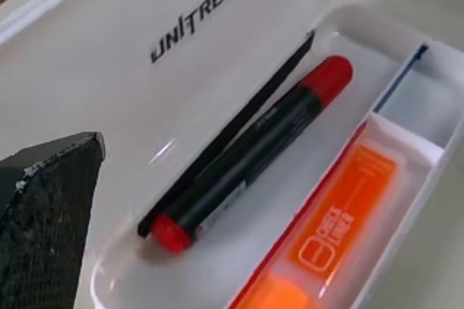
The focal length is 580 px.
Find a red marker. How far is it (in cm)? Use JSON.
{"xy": [188, 217], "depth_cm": 22.3}
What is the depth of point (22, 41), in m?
0.17
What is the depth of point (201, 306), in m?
0.22
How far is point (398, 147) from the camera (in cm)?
26.2
